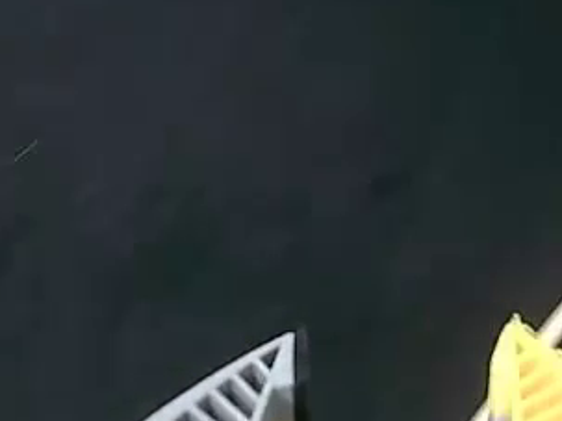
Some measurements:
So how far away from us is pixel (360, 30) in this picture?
Around 41.6 cm.
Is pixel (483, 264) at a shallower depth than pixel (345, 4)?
yes
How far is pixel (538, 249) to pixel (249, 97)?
They're about 14.9 cm apart.
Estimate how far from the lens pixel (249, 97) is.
It's roughly 39.4 cm from the lens.
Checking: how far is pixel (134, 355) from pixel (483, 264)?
That's roughly 14.5 cm.
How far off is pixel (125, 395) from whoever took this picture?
That's 32.0 cm.
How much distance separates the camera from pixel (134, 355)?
32.9 cm, roughly.
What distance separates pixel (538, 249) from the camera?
Pixel (538, 249) sits about 34.8 cm away.
